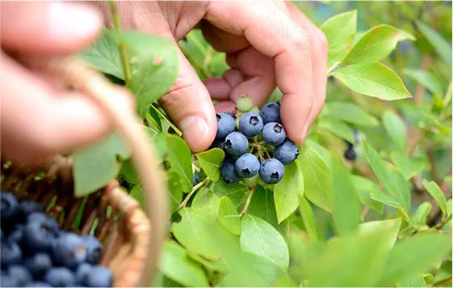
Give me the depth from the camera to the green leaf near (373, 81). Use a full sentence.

Seen from the camera, the green leaf near (373, 81) lies at a depth of 47.7cm.

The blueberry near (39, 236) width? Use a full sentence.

The blueberry near (39, 236) measures 1.4cm across.

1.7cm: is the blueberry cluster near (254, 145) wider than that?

Yes.

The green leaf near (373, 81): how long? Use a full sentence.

End to end, the green leaf near (373, 81) spans about 4.3cm.

